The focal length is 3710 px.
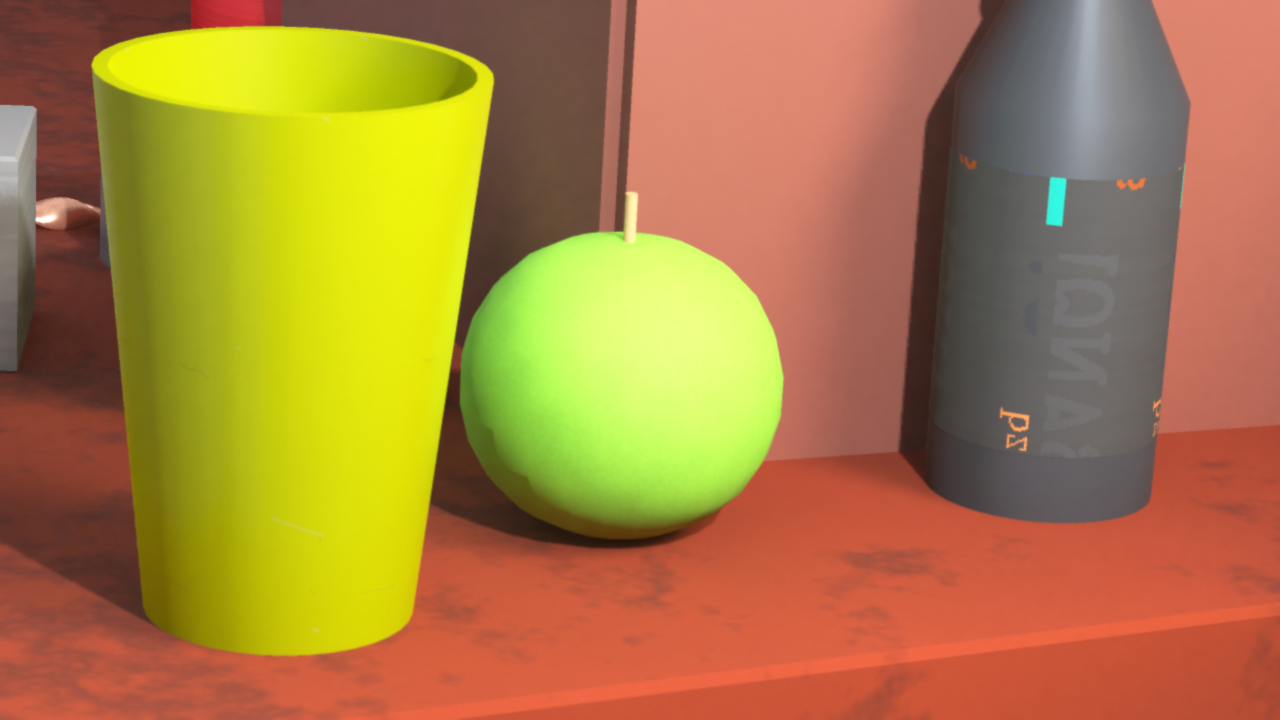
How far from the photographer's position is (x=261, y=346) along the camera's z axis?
2.233 ft

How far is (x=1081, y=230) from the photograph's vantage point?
78.4 centimetres

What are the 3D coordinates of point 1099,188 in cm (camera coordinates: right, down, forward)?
(9.7, -3.6, 78.2)

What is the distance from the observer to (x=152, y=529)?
0.708 m

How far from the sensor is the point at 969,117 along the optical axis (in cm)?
79.2

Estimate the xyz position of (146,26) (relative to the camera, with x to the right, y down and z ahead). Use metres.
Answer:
(-0.164, -0.111, 1.231)

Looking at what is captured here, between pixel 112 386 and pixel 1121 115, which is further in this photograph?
pixel 112 386

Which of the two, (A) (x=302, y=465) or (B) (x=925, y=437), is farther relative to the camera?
(B) (x=925, y=437)

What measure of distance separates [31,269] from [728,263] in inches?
7.31

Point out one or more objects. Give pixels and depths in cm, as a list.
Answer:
- cup [285,318]: 67.9 cm

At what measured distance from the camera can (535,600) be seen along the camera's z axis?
0.741 meters

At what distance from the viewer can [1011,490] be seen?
803 millimetres

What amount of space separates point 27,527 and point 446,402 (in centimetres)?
12.8

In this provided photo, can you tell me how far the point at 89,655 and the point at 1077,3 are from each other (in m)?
0.249

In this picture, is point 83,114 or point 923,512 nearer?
point 923,512

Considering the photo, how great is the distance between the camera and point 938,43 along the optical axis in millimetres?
818

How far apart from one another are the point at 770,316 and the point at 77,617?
0.599ft

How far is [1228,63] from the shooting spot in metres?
0.846
